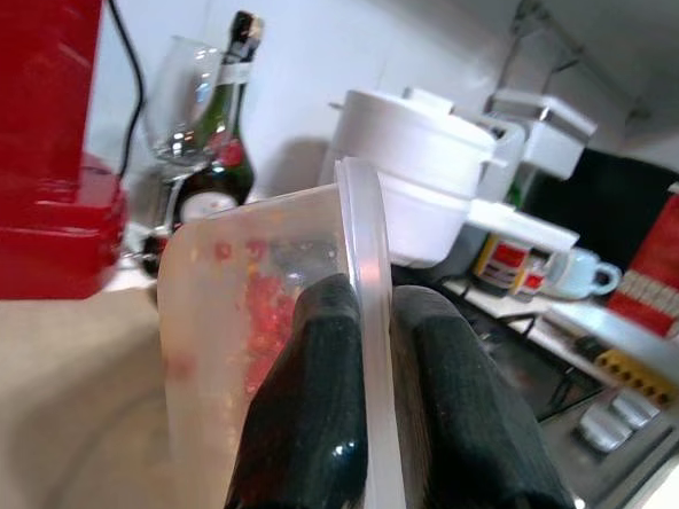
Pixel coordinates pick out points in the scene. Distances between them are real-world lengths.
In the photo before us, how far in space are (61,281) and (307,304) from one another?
0.995 ft

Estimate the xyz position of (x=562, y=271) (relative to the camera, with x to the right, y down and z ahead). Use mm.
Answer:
(385, 29, 810)

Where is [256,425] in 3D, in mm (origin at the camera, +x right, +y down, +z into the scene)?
(-11, 23, 64)

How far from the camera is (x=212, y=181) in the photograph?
47.7 centimetres

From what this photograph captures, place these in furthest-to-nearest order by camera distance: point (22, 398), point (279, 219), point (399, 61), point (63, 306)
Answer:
point (399, 61), point (63, 306), point (22, 398), point (279, 219)

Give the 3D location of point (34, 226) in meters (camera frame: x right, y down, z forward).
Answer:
(-0.200, -0.018, 0.304)

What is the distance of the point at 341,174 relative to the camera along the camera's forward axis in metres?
0.12

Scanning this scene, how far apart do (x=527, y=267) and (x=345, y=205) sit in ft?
2.30

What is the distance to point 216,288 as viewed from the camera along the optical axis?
15.6 centimetres

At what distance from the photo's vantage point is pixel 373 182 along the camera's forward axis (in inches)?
4.77

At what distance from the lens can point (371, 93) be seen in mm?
512

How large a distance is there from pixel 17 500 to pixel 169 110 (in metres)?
0.33

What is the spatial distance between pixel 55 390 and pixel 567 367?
0.47m

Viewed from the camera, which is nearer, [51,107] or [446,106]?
[51,107]

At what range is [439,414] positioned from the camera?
6.0 centimetres

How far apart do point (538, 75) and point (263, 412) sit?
1052 millimetres

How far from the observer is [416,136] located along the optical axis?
49.5 centimetres

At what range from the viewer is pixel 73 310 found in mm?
326

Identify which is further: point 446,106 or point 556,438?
point 446,106

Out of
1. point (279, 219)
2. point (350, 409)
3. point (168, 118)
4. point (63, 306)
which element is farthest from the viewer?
point (168, 118)

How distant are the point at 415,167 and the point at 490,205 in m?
0.16

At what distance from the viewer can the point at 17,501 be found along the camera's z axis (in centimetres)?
18.7

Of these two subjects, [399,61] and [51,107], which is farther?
[399,61]
